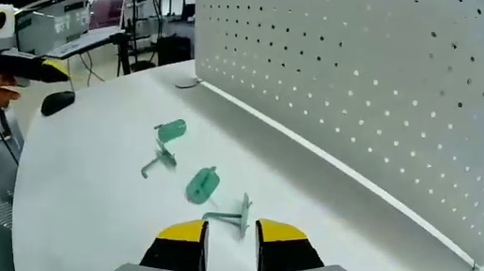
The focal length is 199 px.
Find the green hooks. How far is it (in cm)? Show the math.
Location: (201, 184)
Edge pixels: (193, 176), (212, 193)
Span in the image = sqrt((212 - 193)^2 + (193 - 176)^2) = 25 px
Physical span ≈ 2.7 cm
Distance = focal length * physical span / span in the image = 199 * 2.7 / 25 = 21.5 cm
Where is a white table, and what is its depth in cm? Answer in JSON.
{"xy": [78, 206], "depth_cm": 15.9}
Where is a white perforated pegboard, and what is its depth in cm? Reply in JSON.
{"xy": [369, 47], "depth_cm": 15.9}
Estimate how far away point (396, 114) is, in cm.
15.8
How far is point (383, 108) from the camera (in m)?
0.169
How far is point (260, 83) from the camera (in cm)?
30.8
